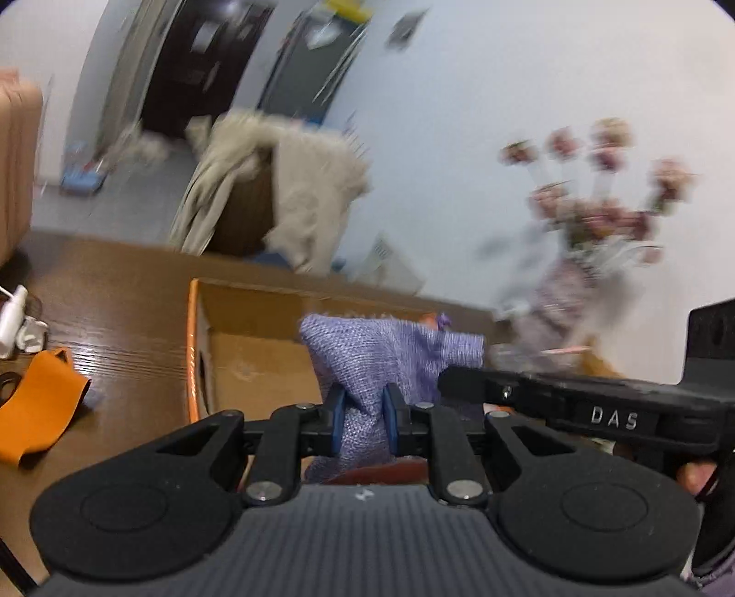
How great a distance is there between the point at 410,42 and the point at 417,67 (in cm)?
29.8

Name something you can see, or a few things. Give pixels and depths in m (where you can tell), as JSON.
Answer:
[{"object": "white bottle", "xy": [11, 329]}, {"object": "brown wooden table", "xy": [115, 299], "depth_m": 0.335}, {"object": "purple woven drawstring pouch", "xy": [386, 358], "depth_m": 0.155}, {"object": "orange cloth", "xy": [36, 408]}, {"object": "open cardboard box", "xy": [257, 353], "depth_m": 0.380}]

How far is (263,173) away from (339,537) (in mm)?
1035

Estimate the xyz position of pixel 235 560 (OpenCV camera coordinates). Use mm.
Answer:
(-20, 39, 39)

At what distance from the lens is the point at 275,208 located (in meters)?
0.985

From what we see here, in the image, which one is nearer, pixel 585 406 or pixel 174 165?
pixel 585 406

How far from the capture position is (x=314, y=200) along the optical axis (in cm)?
100.9

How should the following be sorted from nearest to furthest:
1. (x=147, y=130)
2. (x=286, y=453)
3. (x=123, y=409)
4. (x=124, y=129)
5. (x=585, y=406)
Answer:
1. (x=286, y=453)
2. (x=585, y=406)
3. (x=123, y=409)
4. (x=124, y=129)
5. (x=147, y=130)

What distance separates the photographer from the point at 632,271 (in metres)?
0.630

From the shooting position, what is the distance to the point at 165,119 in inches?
128.73

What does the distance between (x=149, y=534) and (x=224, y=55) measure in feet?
15.320

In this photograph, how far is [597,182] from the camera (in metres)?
0.717

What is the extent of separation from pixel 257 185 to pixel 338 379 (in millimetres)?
947

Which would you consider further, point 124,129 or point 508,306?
point 124,129

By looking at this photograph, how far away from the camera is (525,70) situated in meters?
0.921

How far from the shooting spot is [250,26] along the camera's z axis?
2964mm

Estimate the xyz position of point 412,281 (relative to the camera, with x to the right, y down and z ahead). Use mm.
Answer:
(183, -98, 1341)

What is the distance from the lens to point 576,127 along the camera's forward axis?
30.18 inches
